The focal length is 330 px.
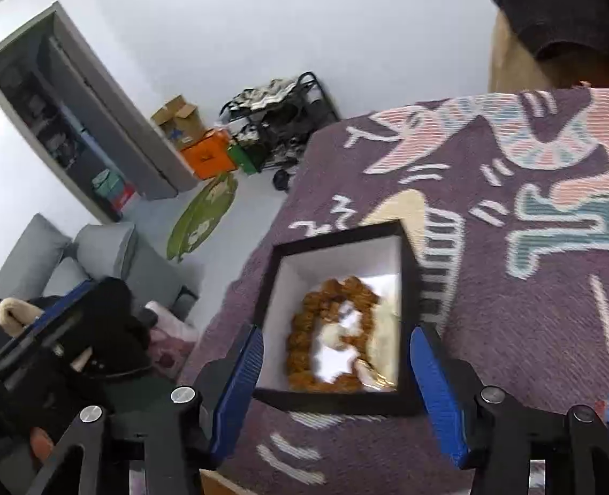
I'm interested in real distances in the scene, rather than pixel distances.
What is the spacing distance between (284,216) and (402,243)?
194 millimetres

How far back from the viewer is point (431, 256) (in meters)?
0.249

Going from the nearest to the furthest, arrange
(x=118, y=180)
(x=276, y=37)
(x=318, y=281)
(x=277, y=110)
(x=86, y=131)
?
1. (x=318, y=281)
2. (x=276, y=37)
3. (x=277, y=110)
4. (x=86, y=131)
5. (x=118, y=180)

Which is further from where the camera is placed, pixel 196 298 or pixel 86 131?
pixel 86 131

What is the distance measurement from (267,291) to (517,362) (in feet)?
0.587

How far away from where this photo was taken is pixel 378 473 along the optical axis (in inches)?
6.50

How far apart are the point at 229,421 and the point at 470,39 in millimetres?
1664

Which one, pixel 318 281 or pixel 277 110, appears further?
pixel 277 110

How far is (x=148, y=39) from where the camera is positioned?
1.752 meters

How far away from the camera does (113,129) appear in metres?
2.306

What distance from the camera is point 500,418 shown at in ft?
0.207

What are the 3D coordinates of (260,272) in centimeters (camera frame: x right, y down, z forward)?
(-4.4, 2.5, 32.6)

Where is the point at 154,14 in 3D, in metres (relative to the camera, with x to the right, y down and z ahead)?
(-1.003, -1.477, 1.567)

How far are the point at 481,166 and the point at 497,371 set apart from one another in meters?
0.200

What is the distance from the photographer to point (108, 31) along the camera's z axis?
68.73 inches

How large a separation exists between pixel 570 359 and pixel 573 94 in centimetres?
26.8

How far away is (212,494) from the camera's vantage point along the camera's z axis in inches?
7.59

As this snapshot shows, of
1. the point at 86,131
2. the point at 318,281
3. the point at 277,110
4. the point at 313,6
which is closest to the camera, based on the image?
the point at 318,281

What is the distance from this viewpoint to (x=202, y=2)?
1.444m

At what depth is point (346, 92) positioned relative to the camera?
66.35 inches

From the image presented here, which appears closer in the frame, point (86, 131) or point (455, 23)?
point (455, 23)

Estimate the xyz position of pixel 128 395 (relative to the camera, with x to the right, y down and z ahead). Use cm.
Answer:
(-58.2, 47.3, 88.6)

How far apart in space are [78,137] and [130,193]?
90.4 cm
